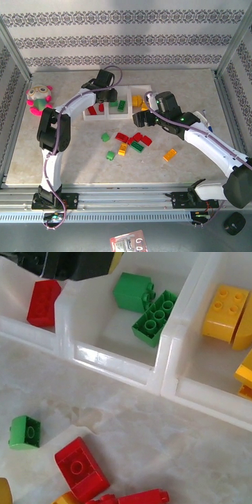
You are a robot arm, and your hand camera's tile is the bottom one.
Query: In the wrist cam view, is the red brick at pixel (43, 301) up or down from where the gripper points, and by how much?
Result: Up by 1.9 centimetres
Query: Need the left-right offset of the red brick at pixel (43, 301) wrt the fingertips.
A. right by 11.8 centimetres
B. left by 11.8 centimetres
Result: B. left by 11.8 centimetres
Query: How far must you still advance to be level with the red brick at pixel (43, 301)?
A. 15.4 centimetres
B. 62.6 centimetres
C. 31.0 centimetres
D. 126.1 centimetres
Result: C. 31.0 centimetres
